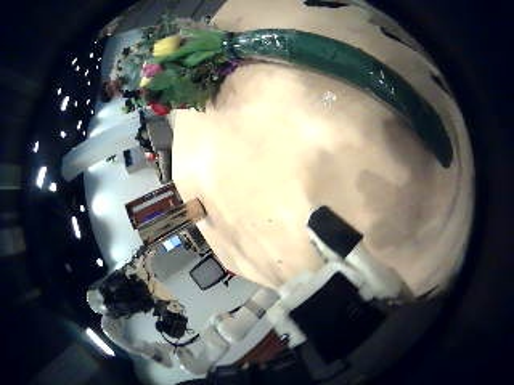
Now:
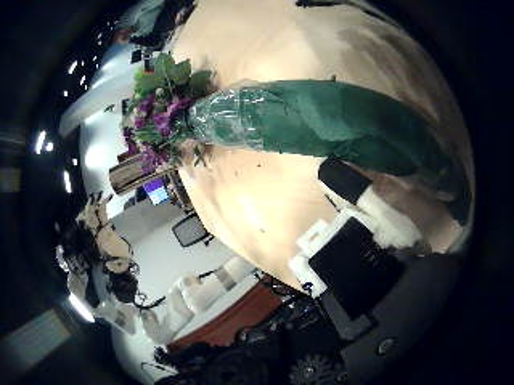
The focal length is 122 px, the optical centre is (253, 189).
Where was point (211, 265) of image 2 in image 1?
[234, 303]
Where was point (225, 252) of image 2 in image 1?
[247, 288]
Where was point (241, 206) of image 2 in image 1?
[260, 245]
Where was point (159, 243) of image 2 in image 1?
[178, 286]
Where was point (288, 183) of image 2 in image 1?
[289, 228]
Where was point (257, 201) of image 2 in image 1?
[272, 241]
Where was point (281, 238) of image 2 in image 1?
[294, 263]
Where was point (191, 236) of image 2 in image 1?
[210, 278]
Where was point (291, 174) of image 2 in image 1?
[289, 223]
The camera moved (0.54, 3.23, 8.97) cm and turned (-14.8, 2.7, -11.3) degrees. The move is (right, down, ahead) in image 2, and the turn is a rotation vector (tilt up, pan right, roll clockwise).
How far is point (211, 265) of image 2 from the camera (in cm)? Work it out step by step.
In image 1: (234, 303)
Lens distortion: too large to triangulate
Depth ≈ 180.1 cm
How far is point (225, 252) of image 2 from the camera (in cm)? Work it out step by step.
In image 1: (247, 288)
Lens distortion: too large to triangulate
Depth ≈ 202.6 cm
